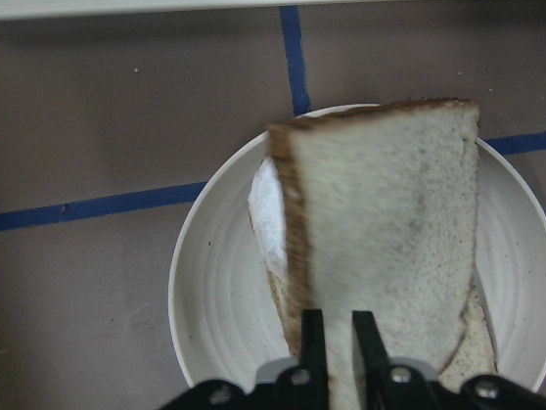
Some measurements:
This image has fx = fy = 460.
the plate at 226,329 sideways correction: left by 54 millimetres
the bread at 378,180 vertical misalignment, end effector frame: up by 52 millimetres
the bread horizontal side vs hand: right
the bread forward distance from tips along the tool axis: 33 millimetres
